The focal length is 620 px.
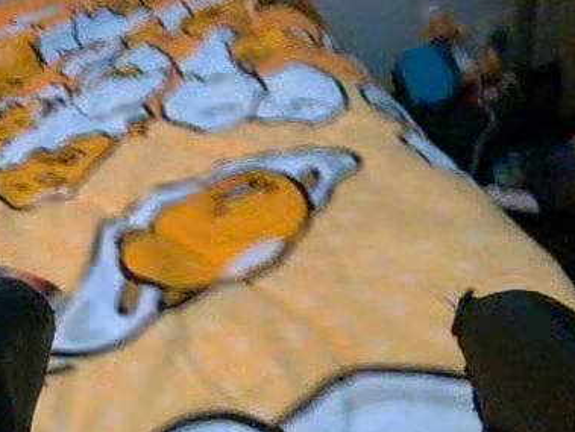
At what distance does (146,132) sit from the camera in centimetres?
58.2

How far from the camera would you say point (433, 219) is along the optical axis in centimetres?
39.6

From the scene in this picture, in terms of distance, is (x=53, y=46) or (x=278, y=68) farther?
(x=53, y=46)

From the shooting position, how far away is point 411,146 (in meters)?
0.495

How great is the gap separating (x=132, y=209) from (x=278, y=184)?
110 mm

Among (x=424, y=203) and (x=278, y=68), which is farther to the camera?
(x=278, y=68)

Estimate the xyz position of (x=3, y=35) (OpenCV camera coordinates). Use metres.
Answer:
(-0.507, -0.323, 1.073)

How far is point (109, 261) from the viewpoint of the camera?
396 mm

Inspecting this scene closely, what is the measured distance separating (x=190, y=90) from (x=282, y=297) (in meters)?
0.360

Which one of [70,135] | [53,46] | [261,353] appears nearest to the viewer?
[261,353]

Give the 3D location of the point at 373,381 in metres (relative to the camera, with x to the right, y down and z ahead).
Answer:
(0.042, 0.082, 0.306)

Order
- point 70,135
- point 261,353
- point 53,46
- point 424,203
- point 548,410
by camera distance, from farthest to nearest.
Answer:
point 53,46
point 70,135
point 424,203
point 261,353
point 548,410

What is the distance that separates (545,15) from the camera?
55.23 inches

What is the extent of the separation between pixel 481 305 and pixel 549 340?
0.051 feet

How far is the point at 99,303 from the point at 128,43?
1.862 ft

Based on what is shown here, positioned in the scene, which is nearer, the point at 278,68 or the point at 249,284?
the point at 249,284

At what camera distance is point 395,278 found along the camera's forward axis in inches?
13.98

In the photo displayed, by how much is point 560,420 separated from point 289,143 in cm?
43.2

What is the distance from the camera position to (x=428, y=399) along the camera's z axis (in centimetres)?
29.8

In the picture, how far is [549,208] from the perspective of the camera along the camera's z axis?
980mm

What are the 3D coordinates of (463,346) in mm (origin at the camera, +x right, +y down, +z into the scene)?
(29, 22, 105)

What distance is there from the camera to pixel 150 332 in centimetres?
33.9

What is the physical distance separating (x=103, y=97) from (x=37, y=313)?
0.632 m
